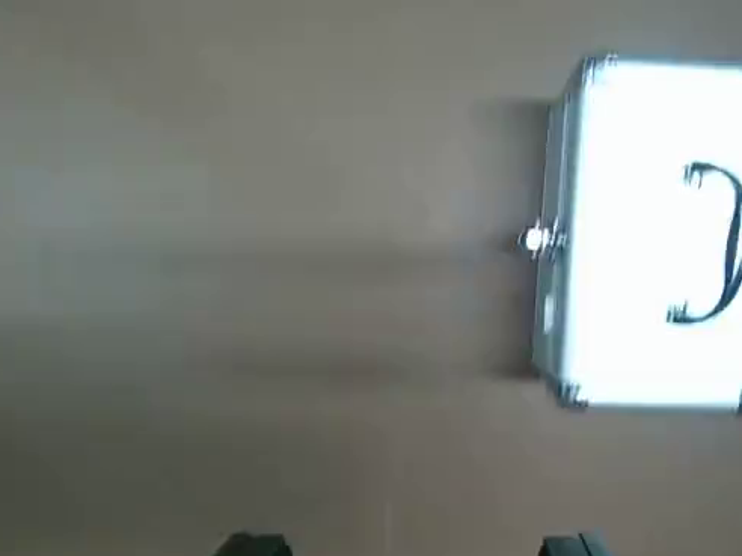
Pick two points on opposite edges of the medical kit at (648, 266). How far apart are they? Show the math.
Real size ≈ 25.7 cm
Edges: (628, 405), (679, 63)
Apparent size = √((679 - 628)² + (405 - 63)²) = 346 px
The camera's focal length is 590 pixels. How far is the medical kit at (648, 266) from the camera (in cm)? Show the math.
Distance from the camera = focal length · real size / apparent size = 590 · 25.7 / 346 = 43.8 cm
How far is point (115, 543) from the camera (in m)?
0.640
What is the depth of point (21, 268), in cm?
57.7
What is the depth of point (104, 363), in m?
0.597
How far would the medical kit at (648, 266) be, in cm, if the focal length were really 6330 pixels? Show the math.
Distance from the camera = focal length · real size / apparent size = 6330 · 25.7 / 346 = 470.2 cm
